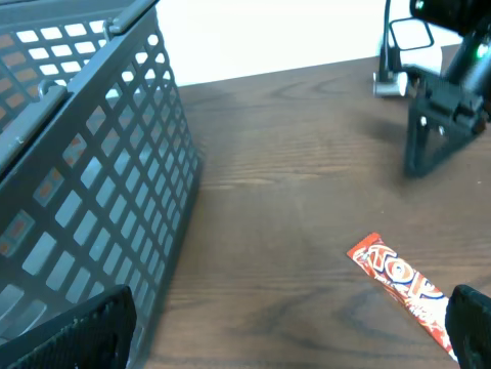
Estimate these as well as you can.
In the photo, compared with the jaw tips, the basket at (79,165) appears higher.
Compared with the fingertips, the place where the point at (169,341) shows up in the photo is lower.
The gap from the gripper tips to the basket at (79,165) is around 8 in.
